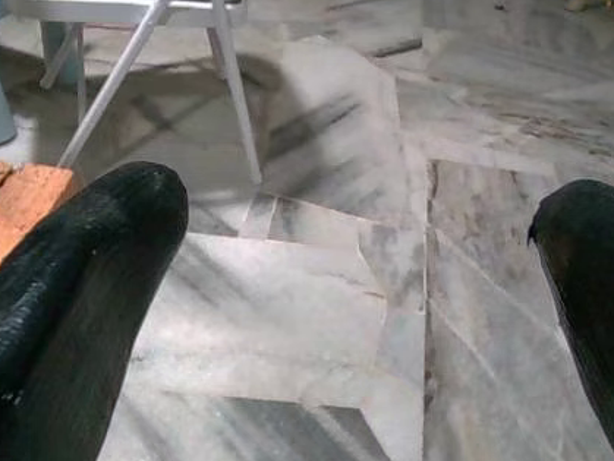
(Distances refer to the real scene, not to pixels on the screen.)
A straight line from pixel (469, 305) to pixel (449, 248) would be 0.14 metres long.
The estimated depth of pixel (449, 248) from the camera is 1.19 metres.
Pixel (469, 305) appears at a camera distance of 1.10 metres.
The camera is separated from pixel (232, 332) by 1.00 metres.
